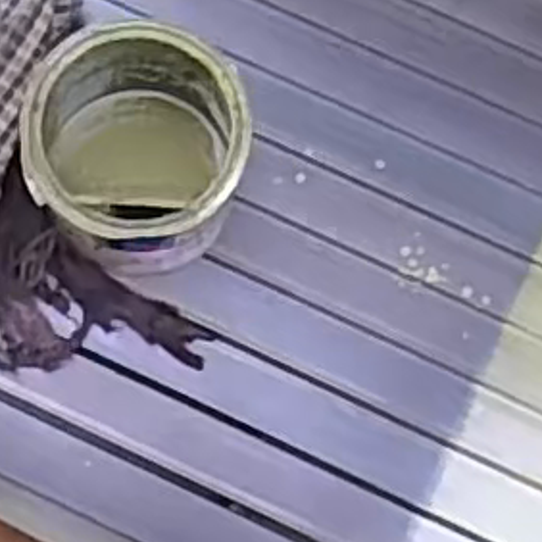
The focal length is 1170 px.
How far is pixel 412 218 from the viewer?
3.445 ft

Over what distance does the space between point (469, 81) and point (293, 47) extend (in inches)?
6.64

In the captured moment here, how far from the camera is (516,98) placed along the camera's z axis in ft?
3.592

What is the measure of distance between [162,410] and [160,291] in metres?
0.105

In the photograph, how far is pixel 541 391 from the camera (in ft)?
3.392

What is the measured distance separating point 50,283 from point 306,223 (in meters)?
0.234

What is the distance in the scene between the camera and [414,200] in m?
1.053

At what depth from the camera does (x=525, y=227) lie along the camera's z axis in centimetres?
105.5

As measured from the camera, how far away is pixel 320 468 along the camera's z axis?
102.7 cm

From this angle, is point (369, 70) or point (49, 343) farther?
point (369, 70)

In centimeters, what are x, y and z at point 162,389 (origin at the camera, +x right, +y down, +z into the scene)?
(-9.5, 10.2, 101.4)

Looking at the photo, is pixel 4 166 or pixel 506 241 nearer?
pixel 4 166

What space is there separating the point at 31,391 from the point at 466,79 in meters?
0.492

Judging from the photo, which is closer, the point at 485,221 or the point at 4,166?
the point at 4,166

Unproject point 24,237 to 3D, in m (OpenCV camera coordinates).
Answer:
(-0.209, -0.028, 0.973)

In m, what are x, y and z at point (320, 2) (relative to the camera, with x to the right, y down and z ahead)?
(0.048, -0.261, 1.135)

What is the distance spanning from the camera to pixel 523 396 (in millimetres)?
1038

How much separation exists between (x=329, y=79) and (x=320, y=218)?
13.8 centimetres

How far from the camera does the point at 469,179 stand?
3.474 feet

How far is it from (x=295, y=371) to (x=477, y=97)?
0.309 m

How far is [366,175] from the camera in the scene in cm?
105.1
